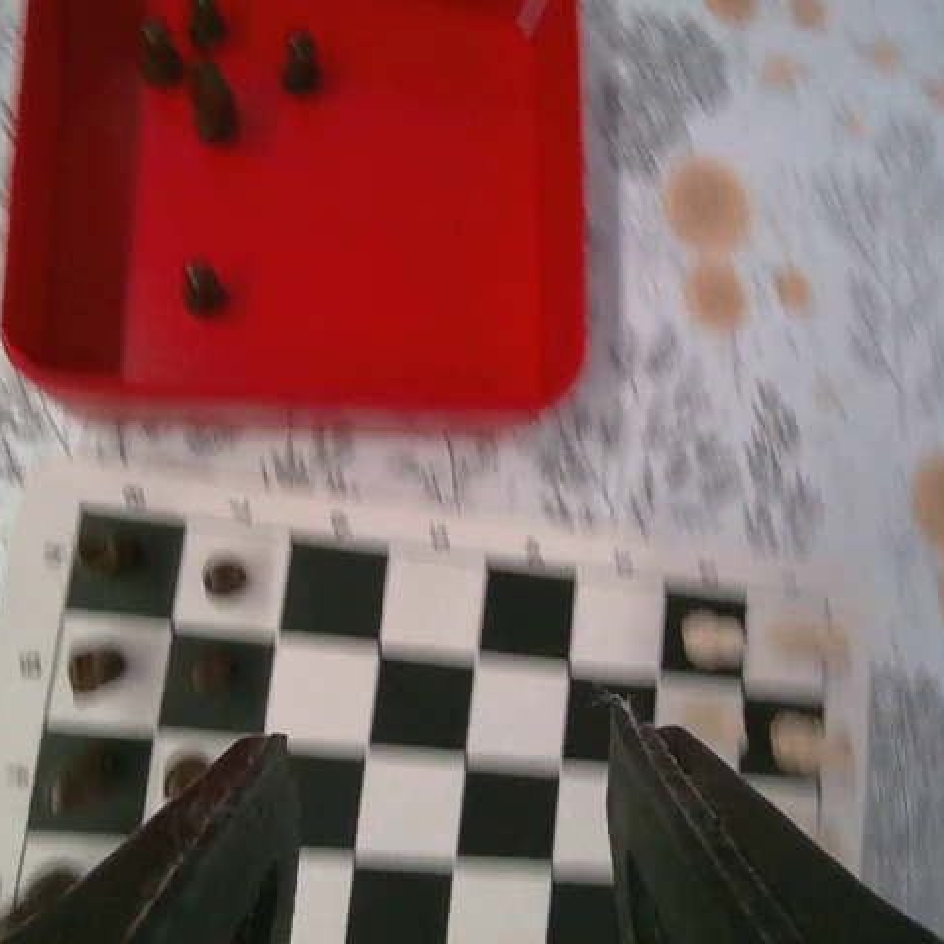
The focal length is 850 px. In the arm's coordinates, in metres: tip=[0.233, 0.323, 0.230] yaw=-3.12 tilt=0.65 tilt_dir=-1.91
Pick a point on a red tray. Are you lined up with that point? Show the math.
Red tray: pixel (384, 211)
Spot straight below the gripper: (324, 667)
Offset right in the image: about 0.020 m
Offset up in the image: about 0.176 m
Image right, in the arm's axes = (cos(yaw), sin(yaw)) = (cos(-3.12), sin(-3.12)) = (-1.000, -0.022)
Image up, in the arm's axes = (-sin(yaw), cos(yaw)) = (0.022, -1.000)
Move = offset right * image right + offset up * image up = 0.020 * (-1.000, -0.022) + 0.176 * (0.022, -1.000) = (-0.016, -0.176) m
Goal = tip + move = (0.233, 0.323) + (-0.016, -0.176) = (0.217, 0.147) m
Length of the move = sqrt((-0.016)^2 + (-0.176)^2) = 0.177 m
Lined up (within 0.02 m)? 0.177 >= 0.02, so no
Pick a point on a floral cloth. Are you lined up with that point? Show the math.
Floral cloth: pixel (933, 384)
Spot straight below the gripper: (324, 667)
Offset right in the image: about 0.270 m
Offset up in the image: about 0.119 m
Image right, in the arm's axes = (cos(yaw), sin(yaw)) = (cos(-3.12), sin(-3.12)) = (-1.000, -0.022)
Image up, in the arm's axes = (-sin(yaw), cos(yaw)) = (0.022, -1.000)
Move = offset right * image right + offset up * image up = 0.270 * (-1.000, -0.022) + 0.119 * (0.022, -1.000) = (-0.267, -0.125) m
Goal = tip + move = (0.233, 0.323) + (-0.267, -0.125) = (-0.034, 0.198) m
Length of the move = sqrt((-0.267)^2 + (-0.125)^2) = 0.295 m
Lined up (within 0.02 m)? 0.295 >= 0.02, so no
